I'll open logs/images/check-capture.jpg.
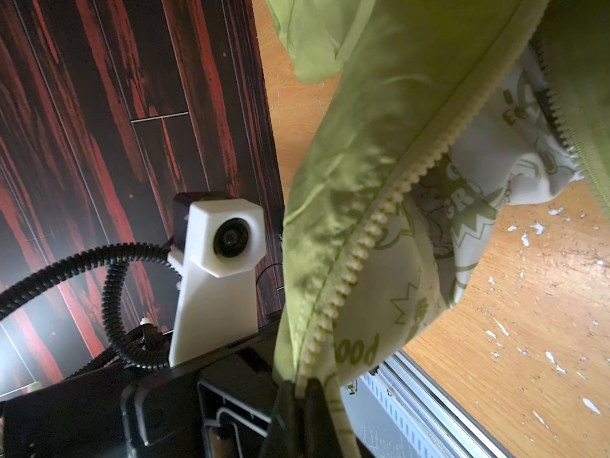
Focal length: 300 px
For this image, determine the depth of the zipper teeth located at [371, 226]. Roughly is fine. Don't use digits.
eighty-four millimetres
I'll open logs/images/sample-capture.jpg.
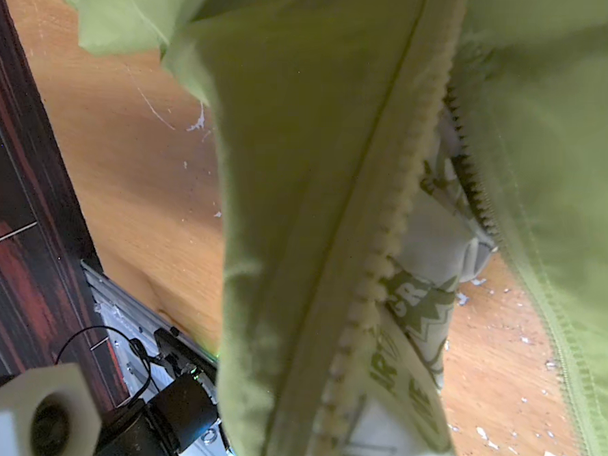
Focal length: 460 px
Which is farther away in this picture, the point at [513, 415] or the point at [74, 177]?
the point at [74, 177]
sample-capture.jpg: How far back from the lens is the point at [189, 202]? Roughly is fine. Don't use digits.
three hundred ninety millimetres
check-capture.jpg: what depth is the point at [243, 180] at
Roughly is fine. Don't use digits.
seven hundred four millimetres
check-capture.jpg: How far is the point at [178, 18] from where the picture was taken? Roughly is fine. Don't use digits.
five hundred sixty-two millimetres
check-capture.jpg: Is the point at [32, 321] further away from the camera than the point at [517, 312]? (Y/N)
Y
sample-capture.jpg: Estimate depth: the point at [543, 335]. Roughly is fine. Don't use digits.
two hundred thirteen millimetres
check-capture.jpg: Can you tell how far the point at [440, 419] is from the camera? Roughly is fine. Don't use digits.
three hundred thirty-eight millimetres
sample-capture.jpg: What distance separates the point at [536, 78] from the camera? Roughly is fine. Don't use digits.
one hundred forty-nine millimetres
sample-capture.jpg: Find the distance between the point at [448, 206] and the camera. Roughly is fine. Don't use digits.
one hundred seventy-five millimetres
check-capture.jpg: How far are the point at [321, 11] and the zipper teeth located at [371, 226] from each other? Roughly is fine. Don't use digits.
two hundred twenty-six millimetres
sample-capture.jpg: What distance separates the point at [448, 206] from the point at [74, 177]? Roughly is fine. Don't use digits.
five hundred nineteen millimetres
